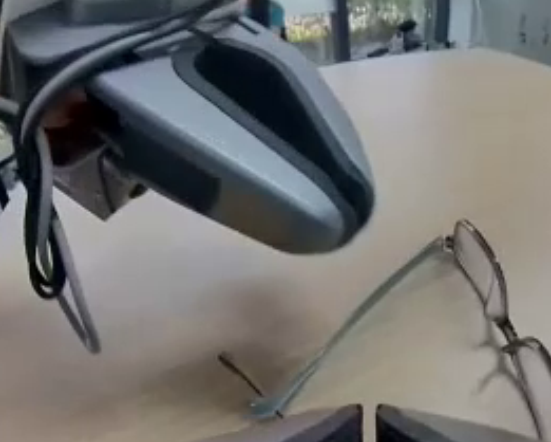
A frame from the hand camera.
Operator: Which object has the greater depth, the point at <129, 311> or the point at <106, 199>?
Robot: The point at <129, 311>
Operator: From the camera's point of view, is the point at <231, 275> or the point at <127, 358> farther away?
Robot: The point at <231, 275>
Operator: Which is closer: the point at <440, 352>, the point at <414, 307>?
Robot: The point at <440, 352>
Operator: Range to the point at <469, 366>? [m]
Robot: About 0.119 metres
